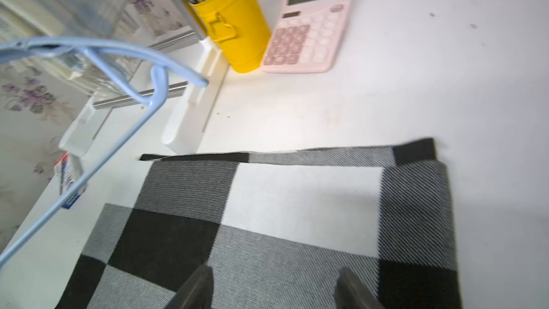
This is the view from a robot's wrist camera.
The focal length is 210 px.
The gripper's remaining advance to be level with the pink calculator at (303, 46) is 0.283 m.
To land the fingertips on the yellow pencil cup, translate the gripper 0.056 m left, 0.126 m up and 0.281 m forward.
The alignment correction needed for the pink calculator in the gripper frame is 0.048 m right and 0.090 m up.
